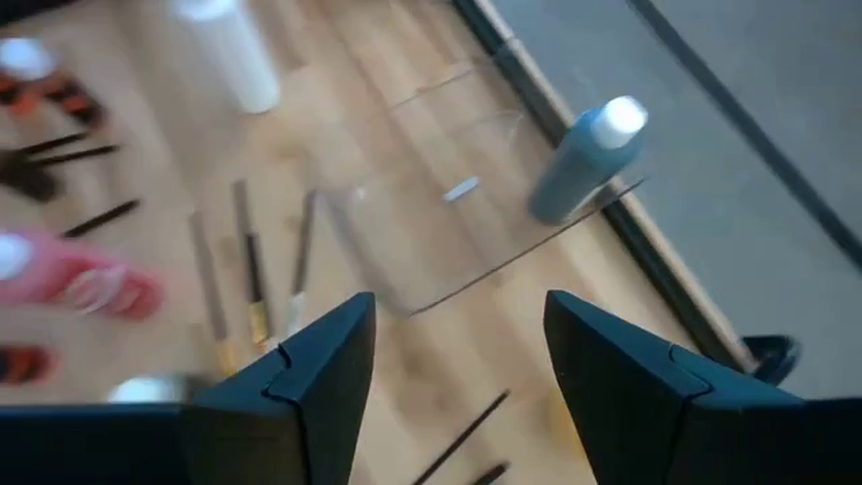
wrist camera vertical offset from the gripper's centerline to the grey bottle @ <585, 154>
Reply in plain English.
That's 0.3 cm up, gripper frame.
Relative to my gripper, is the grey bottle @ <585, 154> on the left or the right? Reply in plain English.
Confirmed: right.
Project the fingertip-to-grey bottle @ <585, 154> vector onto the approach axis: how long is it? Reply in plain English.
22.2 cm more.
